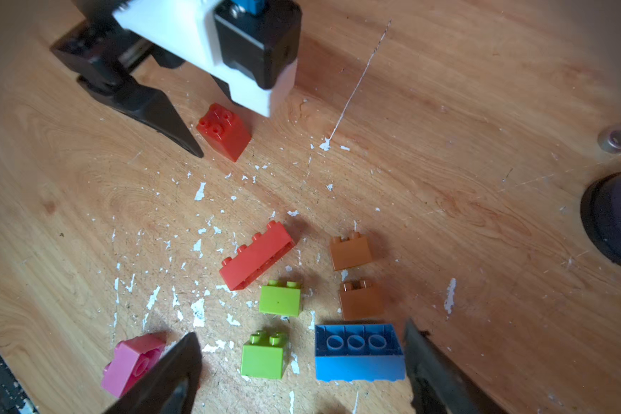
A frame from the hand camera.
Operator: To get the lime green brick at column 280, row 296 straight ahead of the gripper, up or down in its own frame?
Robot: down
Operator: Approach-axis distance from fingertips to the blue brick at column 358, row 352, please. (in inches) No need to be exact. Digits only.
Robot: 2
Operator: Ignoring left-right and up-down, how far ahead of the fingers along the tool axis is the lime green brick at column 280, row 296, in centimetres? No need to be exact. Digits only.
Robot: 8
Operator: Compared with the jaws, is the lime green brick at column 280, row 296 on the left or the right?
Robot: left
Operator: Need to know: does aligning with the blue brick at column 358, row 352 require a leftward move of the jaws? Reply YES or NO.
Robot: NO
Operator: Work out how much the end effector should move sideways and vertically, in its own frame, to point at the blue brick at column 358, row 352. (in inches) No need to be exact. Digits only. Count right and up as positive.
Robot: [2, -3]
